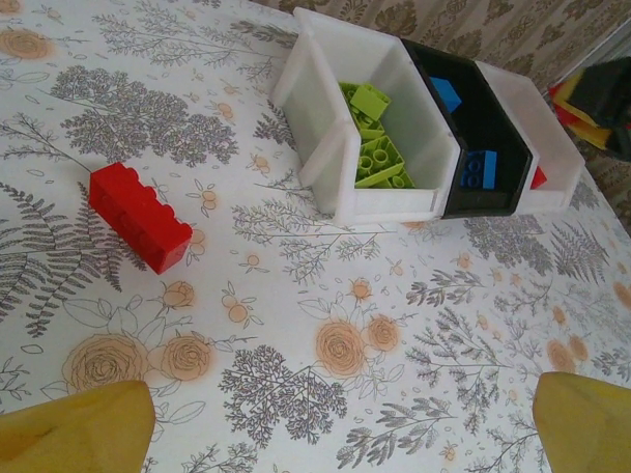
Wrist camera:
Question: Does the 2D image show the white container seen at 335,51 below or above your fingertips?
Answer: above

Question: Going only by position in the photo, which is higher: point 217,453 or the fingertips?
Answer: the fingertips

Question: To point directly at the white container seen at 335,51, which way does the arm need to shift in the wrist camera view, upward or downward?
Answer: up

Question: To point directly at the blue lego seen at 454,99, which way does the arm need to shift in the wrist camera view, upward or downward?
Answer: up

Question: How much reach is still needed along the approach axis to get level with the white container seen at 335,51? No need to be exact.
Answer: around 348 mm

